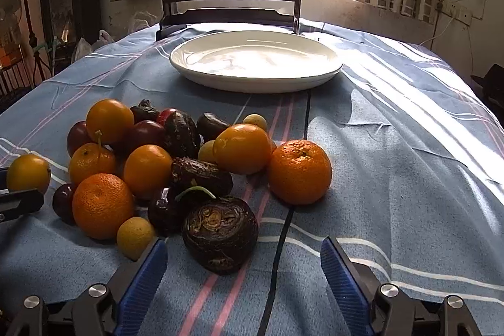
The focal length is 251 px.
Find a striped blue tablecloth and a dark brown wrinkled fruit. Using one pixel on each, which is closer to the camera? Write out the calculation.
Striped blue tablecloth: pixel (427, 183), depth ≈ 17.5 cm
Dark brown wrinkled fruit: pixel (220, 233), depth ≈ 13.0 cm
Comparison: 13.0 < 17.5
Closer: dark brown wrinkled fruit
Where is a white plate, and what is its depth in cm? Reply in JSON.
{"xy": [256, 77], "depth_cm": 25.2}
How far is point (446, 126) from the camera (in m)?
0.263
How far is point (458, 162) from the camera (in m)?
0.203
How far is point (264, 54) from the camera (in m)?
0.398
